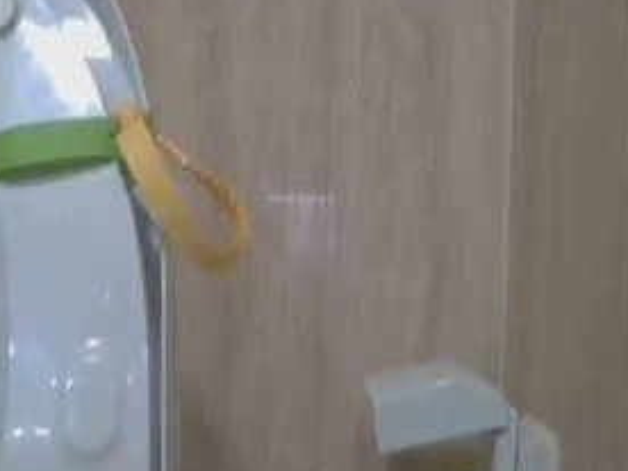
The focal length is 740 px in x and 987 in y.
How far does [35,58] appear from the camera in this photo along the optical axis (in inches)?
18.02

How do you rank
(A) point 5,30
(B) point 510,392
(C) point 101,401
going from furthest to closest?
1. (B) point 510,392
2. (A) point 5,30
3. (C) point 101,401

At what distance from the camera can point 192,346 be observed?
2.468 ft

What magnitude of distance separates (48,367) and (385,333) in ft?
1.412

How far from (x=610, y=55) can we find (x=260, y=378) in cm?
39.9

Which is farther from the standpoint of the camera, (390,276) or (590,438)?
(390,276)

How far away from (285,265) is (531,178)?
250mm

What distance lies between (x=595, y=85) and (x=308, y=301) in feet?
1.045

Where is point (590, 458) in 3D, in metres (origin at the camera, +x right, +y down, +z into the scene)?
(0.207, 0.126, 0.549)

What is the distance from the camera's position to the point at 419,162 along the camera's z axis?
30.49 inches

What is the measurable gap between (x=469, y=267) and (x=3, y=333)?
47.9 centimetres

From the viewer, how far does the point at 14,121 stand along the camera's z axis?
0.444 metres

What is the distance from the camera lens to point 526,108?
73.6 cm

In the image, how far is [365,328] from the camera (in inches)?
30.09

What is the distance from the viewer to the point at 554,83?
665 millimetres

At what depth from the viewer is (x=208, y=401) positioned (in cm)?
75.2

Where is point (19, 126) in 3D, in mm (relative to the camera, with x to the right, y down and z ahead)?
(-180, -50, 442)

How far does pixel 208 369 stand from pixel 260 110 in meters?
0.209

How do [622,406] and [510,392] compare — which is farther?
[510,392]

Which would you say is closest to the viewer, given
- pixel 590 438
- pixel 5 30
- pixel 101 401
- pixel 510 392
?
pixel 101 401

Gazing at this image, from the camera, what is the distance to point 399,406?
627 millimetres

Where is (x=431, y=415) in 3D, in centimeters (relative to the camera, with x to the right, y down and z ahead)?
(9.9, 11.5, 62.4)

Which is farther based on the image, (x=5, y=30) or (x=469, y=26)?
(x=469, y=26)
